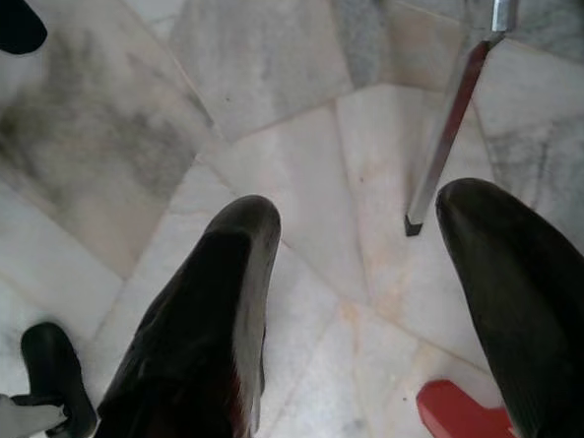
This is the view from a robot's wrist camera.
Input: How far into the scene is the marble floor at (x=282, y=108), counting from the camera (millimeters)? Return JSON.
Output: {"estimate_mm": 643}
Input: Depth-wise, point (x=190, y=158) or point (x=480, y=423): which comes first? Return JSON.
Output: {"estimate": "point (x=480, y=423)"}
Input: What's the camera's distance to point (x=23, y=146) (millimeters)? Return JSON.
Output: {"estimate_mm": 641}
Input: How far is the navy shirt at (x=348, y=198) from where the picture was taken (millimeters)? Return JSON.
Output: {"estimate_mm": null}
